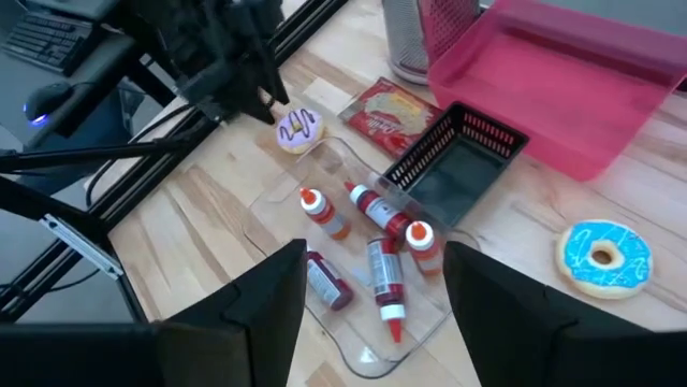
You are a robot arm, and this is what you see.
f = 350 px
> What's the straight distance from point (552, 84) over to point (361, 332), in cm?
42.9 cm
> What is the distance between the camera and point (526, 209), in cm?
42.8 cm
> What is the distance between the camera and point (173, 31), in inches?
14.3 in
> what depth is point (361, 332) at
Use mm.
427 mm
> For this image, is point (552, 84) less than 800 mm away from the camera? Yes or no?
Yes
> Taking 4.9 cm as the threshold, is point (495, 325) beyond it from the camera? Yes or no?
Yes
